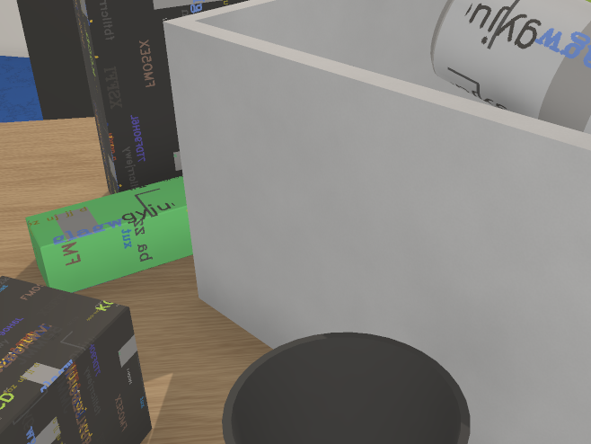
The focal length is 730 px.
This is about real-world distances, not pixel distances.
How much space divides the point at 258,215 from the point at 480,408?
0.463ft

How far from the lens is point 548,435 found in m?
0.276

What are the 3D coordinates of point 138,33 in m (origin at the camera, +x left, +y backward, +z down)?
(0.103, -0.479, -0.123)

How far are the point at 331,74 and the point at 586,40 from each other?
0.130 m

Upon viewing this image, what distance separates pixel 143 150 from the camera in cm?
51.7

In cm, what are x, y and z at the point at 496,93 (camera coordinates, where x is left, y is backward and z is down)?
(-10.1, -36.5, -6.5)

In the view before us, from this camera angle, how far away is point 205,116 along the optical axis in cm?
36.9

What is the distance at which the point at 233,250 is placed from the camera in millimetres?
398

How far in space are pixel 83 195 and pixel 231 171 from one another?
0.244m

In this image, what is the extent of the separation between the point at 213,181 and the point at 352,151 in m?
0.112

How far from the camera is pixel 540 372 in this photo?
0.267 meters

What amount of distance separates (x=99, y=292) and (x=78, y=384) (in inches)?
6.61

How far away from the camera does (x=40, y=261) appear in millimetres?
459

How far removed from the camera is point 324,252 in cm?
33.7

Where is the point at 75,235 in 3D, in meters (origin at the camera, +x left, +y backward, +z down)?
(0.133, -0.447, 0.008)

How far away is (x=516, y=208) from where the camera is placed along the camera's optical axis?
0.810ft

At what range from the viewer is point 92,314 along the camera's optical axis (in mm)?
318
